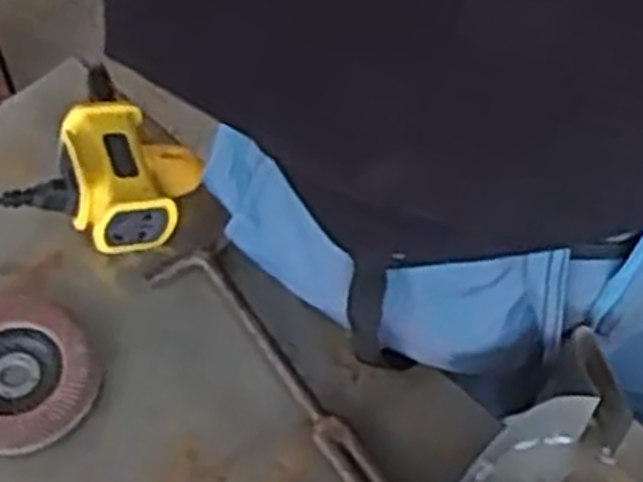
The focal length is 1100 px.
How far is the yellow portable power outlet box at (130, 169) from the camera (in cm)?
67.0
